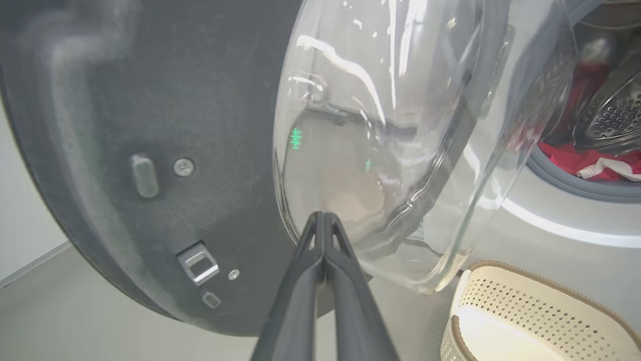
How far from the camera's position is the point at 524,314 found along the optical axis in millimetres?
486

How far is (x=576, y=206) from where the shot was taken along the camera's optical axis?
0.40 m

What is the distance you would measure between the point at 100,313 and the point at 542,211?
36.36 inches

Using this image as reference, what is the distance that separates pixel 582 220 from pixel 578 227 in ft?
0.05

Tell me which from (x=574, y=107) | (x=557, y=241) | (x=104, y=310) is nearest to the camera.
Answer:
(x=574, y=107)

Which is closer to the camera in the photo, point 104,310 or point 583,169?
point 583,169

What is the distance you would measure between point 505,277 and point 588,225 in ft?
0.55

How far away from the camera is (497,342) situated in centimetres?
45.9

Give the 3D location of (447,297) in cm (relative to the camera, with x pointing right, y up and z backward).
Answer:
(27.9, -23.1, -54.1)

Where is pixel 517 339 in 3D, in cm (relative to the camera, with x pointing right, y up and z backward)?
(38.1, -28.5, -46.2)

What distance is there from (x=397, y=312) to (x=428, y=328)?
64 mm

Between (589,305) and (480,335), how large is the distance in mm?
194

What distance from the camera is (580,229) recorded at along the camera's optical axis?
0.41m

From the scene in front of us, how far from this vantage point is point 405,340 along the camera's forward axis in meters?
0.47

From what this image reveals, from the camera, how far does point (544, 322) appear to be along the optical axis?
1.543 ft

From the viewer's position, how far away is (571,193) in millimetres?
397

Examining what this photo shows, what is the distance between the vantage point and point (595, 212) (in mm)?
386

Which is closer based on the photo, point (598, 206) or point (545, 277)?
point (598, 206)

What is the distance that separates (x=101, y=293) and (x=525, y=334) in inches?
36.73

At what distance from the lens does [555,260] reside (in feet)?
1.50

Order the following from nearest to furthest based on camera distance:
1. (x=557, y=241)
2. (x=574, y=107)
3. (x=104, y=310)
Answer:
(x=574, y=107), (x=557, y=241), (x=104, y=310)

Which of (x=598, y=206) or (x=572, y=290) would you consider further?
(x=572, y=290)

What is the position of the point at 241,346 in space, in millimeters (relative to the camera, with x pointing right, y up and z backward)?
(-158, -300, -471)
